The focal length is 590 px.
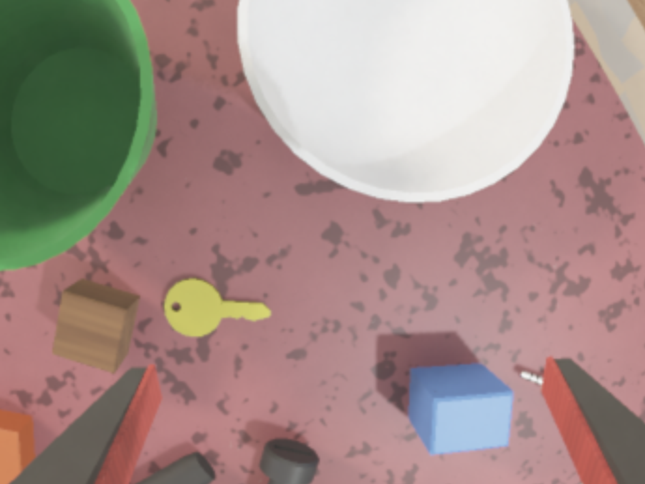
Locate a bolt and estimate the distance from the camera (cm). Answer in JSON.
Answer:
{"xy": [285, 475], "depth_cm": 21.3}

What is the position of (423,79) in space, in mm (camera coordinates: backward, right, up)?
(-218, 39, 63)

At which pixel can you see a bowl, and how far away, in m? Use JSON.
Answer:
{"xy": [406, 36], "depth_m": 0.215}

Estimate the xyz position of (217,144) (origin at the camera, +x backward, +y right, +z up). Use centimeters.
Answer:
(-21.8, -4.0, 3.6)

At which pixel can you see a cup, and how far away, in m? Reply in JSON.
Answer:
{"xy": [8, 103], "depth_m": 0.199}

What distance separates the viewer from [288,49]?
205mm

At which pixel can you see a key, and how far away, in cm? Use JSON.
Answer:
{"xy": [204, 307], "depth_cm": 22.1}

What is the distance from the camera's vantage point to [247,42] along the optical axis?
18.0 centimetres

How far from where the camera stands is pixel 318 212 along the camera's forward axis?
225 mm

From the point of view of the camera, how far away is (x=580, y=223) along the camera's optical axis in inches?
9.32

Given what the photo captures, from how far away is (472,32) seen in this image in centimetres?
21.8

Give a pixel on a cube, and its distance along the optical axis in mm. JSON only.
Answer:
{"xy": [96, 324], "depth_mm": 197}

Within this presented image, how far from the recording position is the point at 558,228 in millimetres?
236

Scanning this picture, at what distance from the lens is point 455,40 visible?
0.714ft

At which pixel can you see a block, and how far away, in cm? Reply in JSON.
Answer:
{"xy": [458, 408], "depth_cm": 20.2}

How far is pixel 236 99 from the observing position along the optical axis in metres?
0.22
